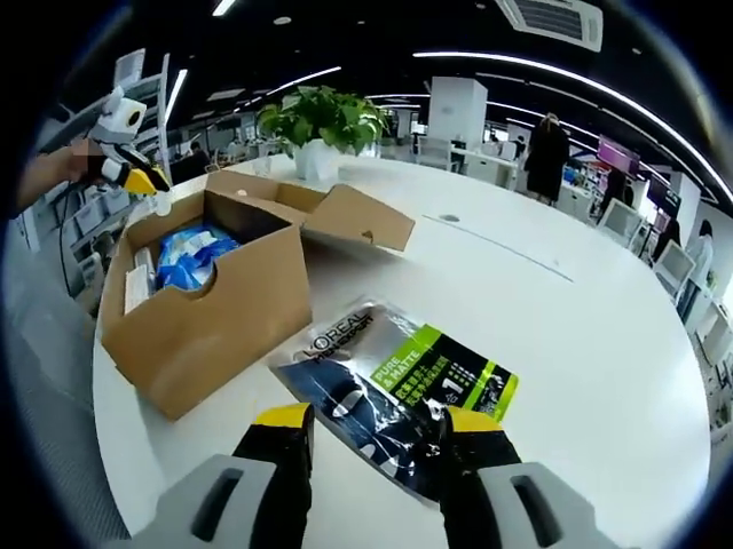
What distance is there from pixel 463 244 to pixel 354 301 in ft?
0.691

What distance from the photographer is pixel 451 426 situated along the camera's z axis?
0.274 ft

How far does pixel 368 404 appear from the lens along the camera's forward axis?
0.153 meters

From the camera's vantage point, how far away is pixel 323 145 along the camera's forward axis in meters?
0.593

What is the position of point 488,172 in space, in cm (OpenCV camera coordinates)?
(139.4, -152.1, 248.9)

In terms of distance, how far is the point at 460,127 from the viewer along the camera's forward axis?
411.5 cm

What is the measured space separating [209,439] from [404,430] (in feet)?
0.447

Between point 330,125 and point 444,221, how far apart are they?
1.392ft

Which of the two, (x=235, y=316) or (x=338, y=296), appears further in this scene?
(x=338, y=296)

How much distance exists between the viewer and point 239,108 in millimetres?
4172

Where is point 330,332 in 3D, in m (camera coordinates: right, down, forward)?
(-0.039, 0.032, 0.203)

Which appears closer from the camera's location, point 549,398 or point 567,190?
point 549,398

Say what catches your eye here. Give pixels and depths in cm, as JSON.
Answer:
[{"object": "dark plastic pouch", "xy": [395, 395], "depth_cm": 15.9}, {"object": "open cardboard shoe box", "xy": [211, 315], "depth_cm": 12.7}, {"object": "potted plant", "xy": [318, 132], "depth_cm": 53.6}]

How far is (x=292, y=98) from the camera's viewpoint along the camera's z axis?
0.446 metres

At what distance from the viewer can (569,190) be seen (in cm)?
192.5

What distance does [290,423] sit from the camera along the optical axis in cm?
8.6

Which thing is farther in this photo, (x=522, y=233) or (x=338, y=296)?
(x=522, y=233)

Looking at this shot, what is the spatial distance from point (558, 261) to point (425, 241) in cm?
25.4
